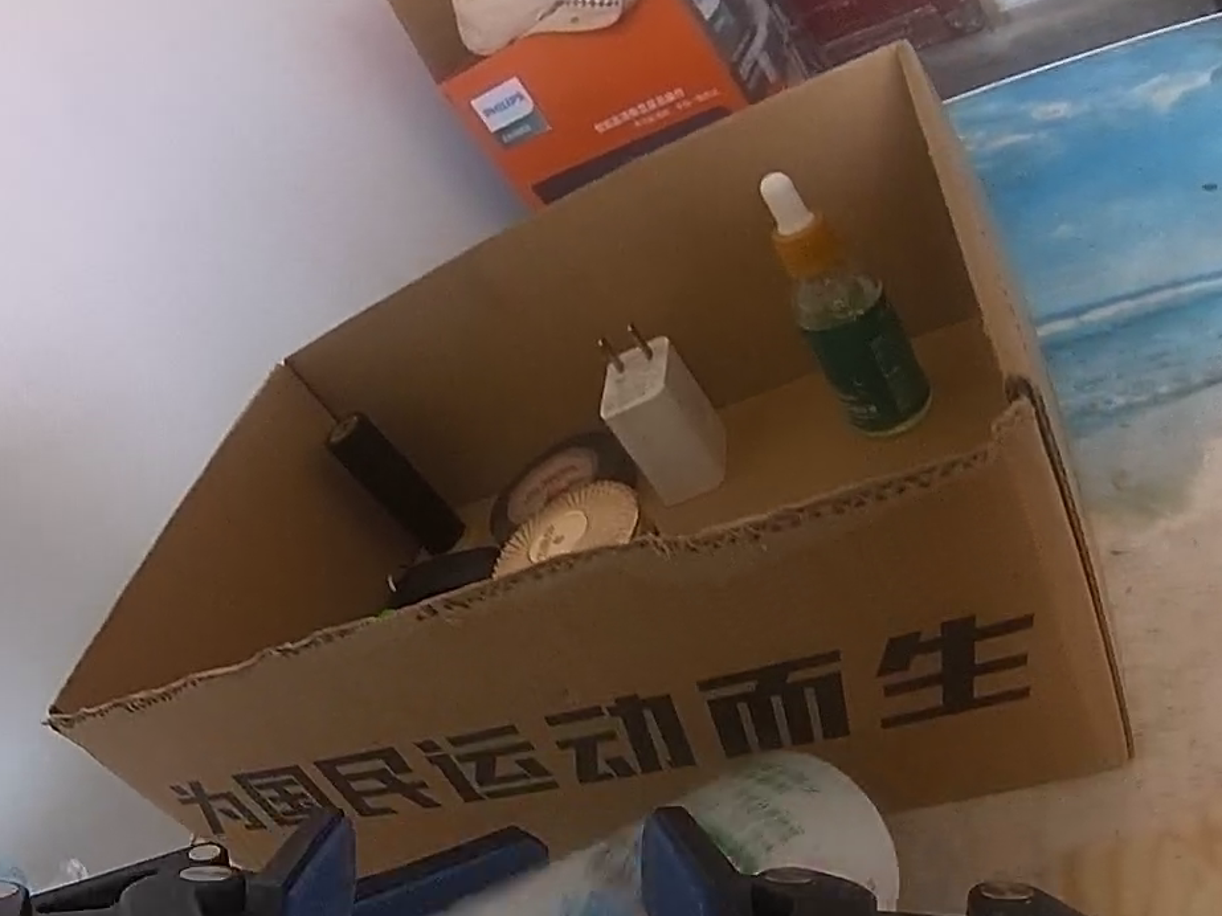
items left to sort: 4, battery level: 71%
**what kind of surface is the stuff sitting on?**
a surface with a beach scene print

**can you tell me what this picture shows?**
an open cardboard box with chinese writing on the front holds a few small items, with an orange philips box behind it and gripper jaws at the bottom edge.

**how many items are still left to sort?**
there are 4 items left to sort.

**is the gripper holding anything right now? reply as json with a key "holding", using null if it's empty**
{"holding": null}

